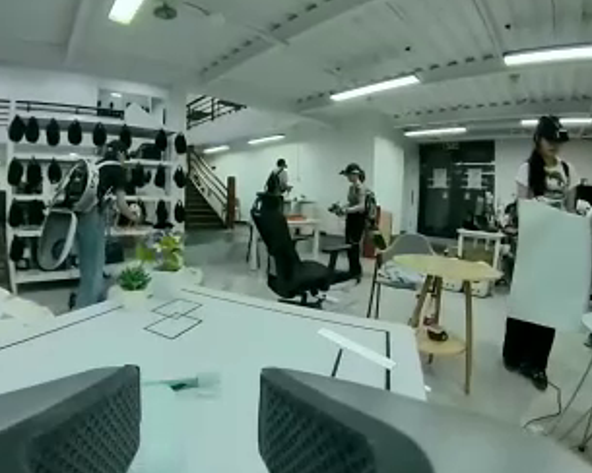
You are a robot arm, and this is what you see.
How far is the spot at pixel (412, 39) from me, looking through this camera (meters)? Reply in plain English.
I'd say 3.07 m.
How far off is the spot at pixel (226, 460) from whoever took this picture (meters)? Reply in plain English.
Its depth is about 0.23 m.
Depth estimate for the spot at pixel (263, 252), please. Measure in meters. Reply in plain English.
Depth: 4.46 m.
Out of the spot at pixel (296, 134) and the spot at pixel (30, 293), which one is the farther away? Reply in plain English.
the spot at pixel (296, 134)
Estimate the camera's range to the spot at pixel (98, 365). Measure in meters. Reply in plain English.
The camera is 0.33 m from the spot at pixel (98, 365).
